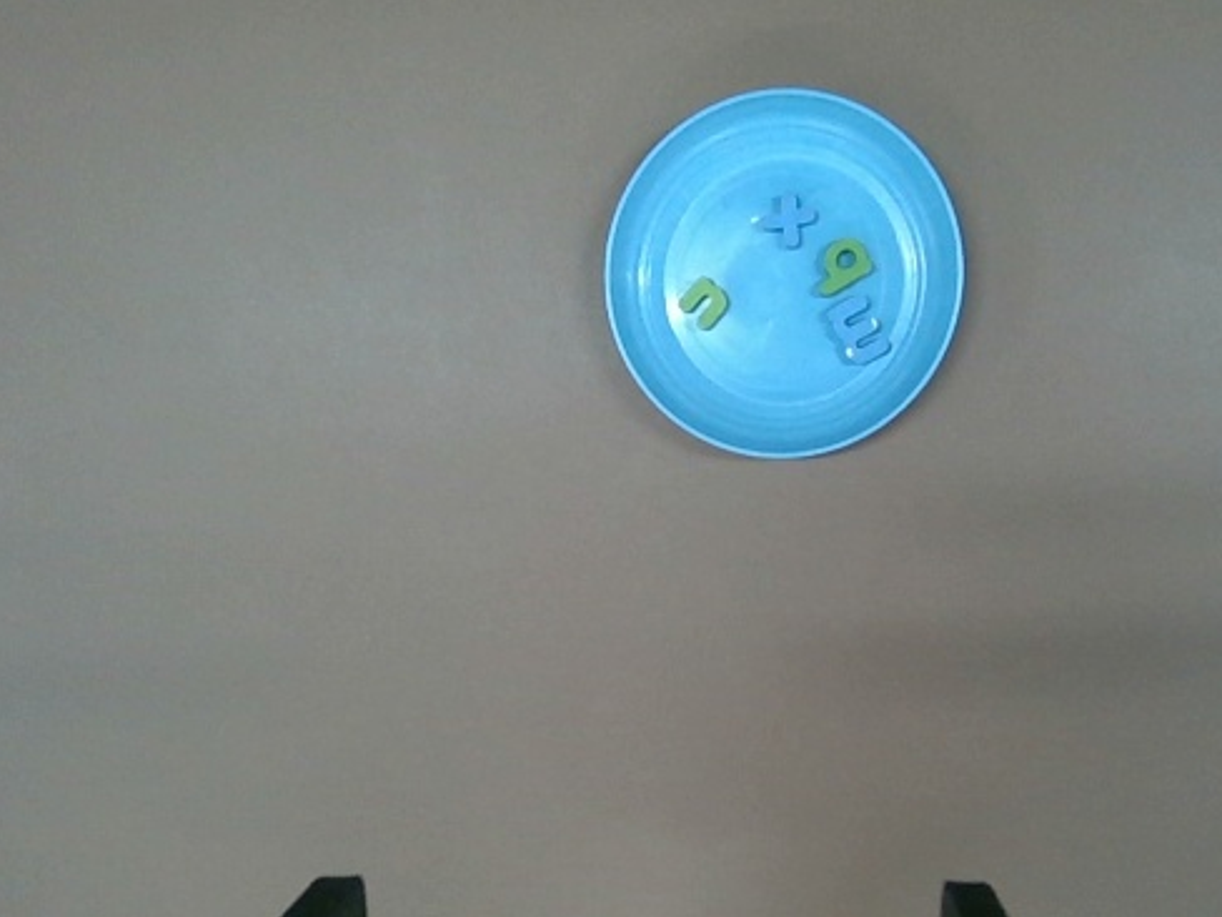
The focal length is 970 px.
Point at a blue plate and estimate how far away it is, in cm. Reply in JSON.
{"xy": [787, 244], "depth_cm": 55.3}
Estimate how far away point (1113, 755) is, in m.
0.604
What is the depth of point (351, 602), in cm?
61.4
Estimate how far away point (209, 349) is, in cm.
59.0
